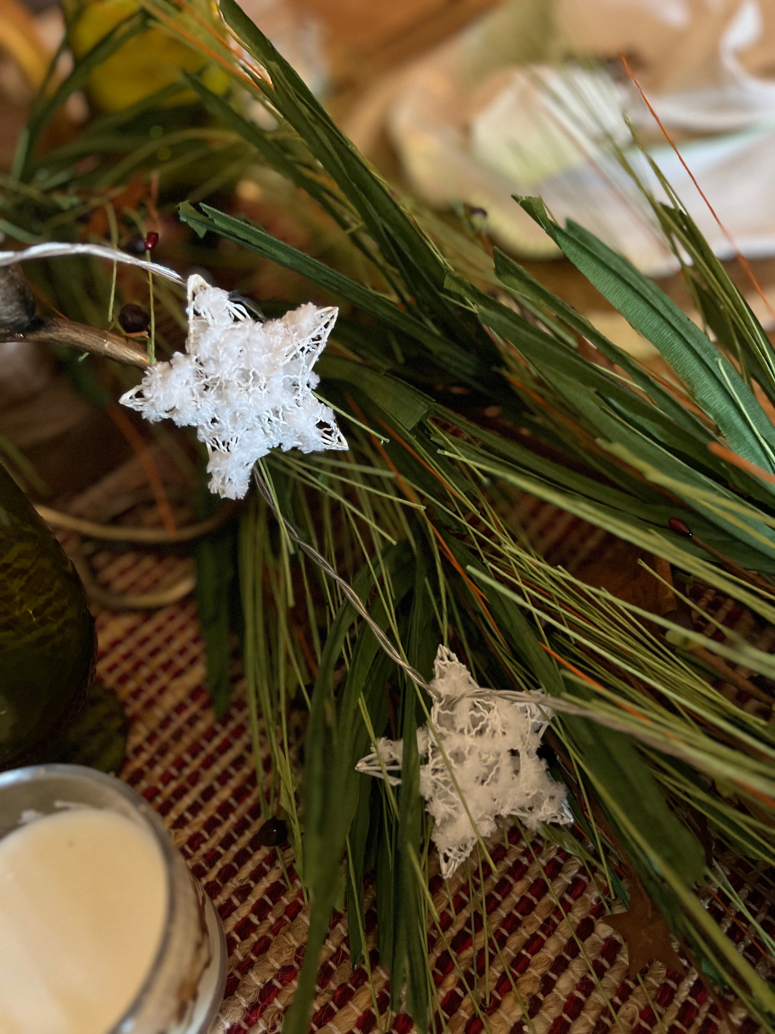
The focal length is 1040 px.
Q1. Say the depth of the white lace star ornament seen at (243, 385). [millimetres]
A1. 251 millimetres or so.

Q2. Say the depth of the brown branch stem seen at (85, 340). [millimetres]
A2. 257 millimetres or so.

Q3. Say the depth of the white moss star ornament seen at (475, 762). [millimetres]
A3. 264 millimetres or so.

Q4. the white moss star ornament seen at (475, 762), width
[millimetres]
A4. About 52 millimetres across.

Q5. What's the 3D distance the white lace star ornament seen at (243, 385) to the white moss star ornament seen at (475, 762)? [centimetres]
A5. Looks like 11.1 centimetres.

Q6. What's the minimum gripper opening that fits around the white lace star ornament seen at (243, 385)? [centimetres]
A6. Something like 4.6 centimetres.

